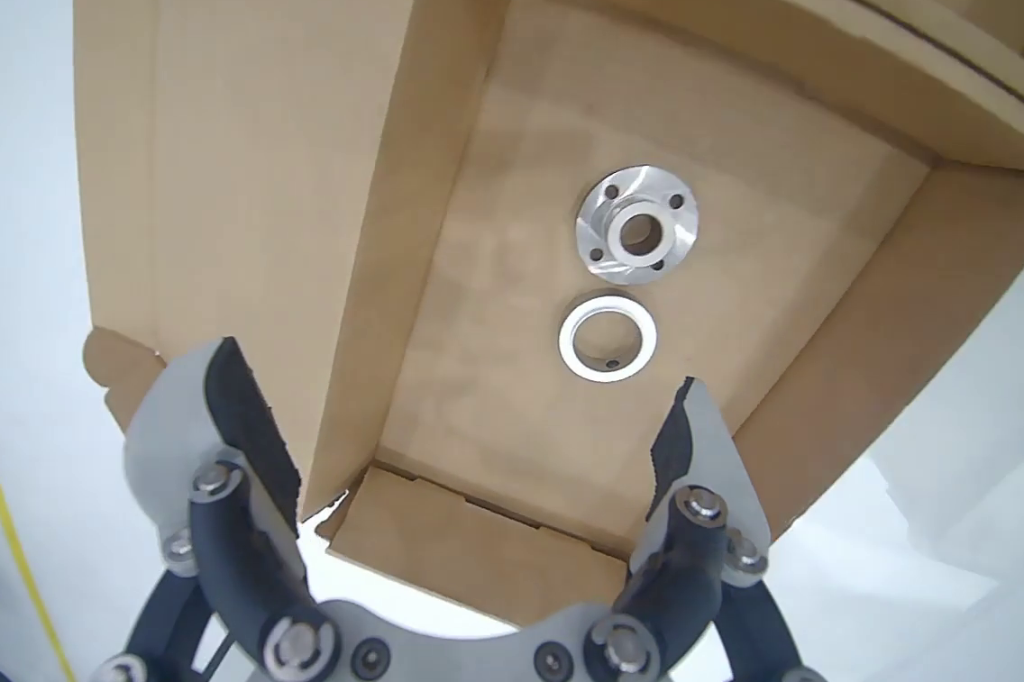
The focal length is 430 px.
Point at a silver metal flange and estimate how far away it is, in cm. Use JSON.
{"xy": [626, 216], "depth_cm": 18.9}
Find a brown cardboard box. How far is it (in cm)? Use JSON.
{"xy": [353, 107], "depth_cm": 16.2}
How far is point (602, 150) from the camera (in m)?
0.199
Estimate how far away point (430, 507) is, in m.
0.296
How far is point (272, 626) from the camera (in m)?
0.062
